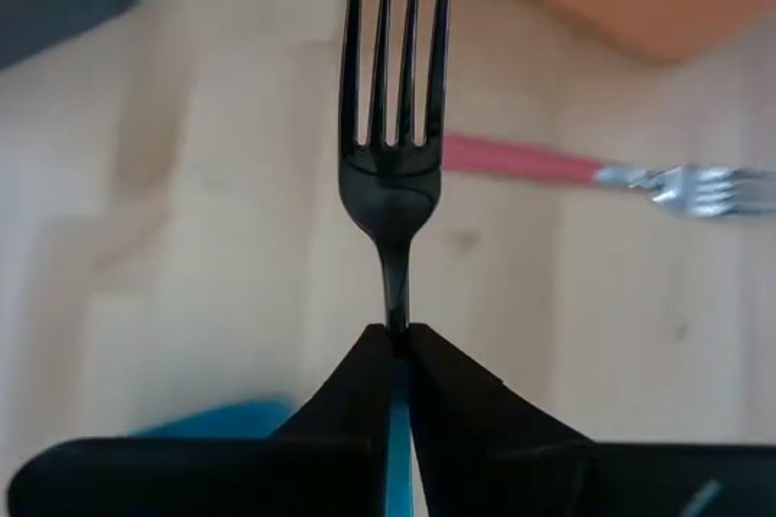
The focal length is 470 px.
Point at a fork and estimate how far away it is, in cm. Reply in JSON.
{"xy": [389, 156], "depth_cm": 11.4}
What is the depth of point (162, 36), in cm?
30.6
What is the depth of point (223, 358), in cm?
27.8
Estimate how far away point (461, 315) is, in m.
0.26
